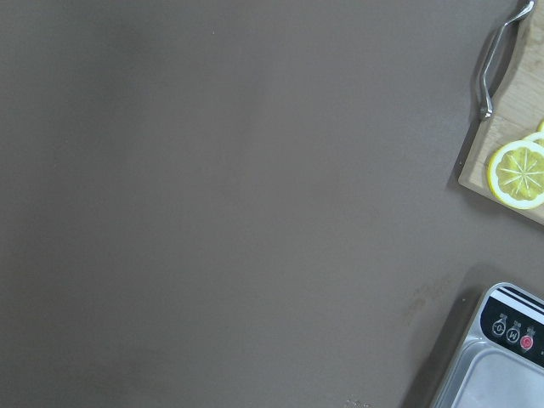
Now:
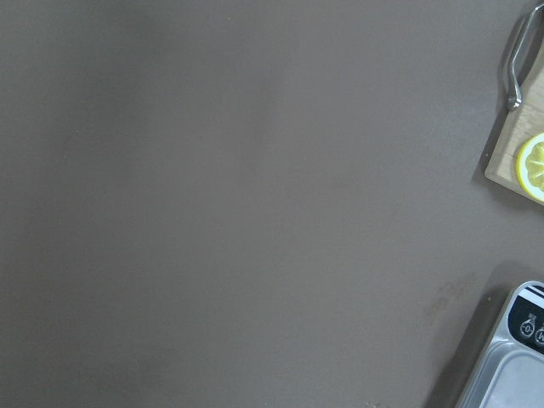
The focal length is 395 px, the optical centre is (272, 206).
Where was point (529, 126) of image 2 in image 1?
[500, 135]
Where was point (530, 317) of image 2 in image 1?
[502, 317]
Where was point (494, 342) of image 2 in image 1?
[467, 340]
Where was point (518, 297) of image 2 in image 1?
[489, 297]
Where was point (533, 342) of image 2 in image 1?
[504, 341]
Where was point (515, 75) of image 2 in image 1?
[486, 87]
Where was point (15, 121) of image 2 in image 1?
[5, 130]
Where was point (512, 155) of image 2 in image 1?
[483, 163]
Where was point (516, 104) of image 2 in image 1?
[487, 114]
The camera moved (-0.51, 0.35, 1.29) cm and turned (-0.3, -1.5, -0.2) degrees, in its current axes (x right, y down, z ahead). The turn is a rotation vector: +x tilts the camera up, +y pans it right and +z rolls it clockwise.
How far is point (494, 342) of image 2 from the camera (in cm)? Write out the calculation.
In image 1: (467, 340)
Lens distortion: small
Without the rotation = (467, 340) rotated by (0.3, 1.5, 0.2) degrees = (479, 340)
Disparity in x = 479 - 494 = -15 px
Pixels from centre = 479 - 272 = 207 px
Depth = (focal length * move right - pixels from centre * move ahead) / disparity = (395 * (-0.51) - 207 * 1.29) / (-15) = (-201.45 - 267.03) / (-15) = -468.48 / (-15) = 31.2 cm
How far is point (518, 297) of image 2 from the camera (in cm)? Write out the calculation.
In image 1: (489, 297)
Lens distortion: small
Without the rotation = (489, 297) rotated by (0.3, 1.5, 0.2) degrees = (502, 297)
Disparity in x = 502 - 518 = -16 px
Pixels from centre = 502 - 272 = 230 px
Depth = (focal length * move right - pixels from centre * move ahead) / disparity = (395 * (-0.51) - 230 * 1.29) / (-16) = (-201.45 - 296.7) / (-16) = -498.15 / (-16) = 31.1 cm
